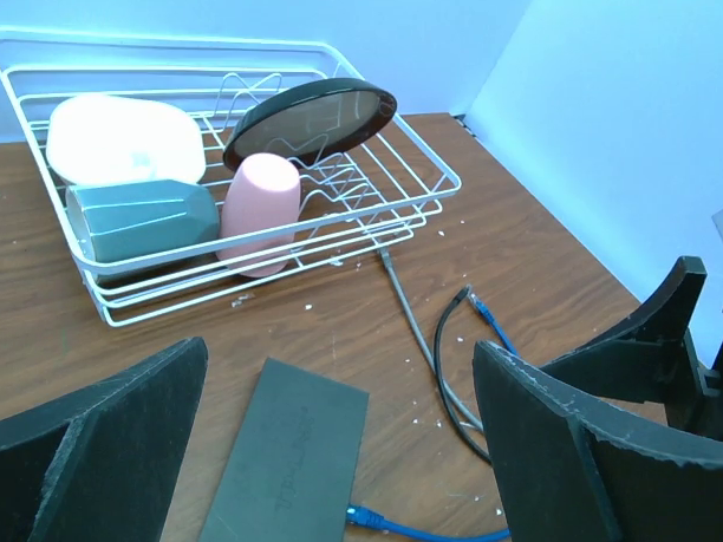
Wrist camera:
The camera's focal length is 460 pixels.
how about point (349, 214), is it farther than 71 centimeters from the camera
nope
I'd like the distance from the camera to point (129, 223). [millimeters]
367 millimeters
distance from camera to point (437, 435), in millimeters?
447 millimeters
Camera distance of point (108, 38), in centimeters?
48.2 centimeters
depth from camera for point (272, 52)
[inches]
24.0 inches
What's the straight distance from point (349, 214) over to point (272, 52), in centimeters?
31.1 centimeters
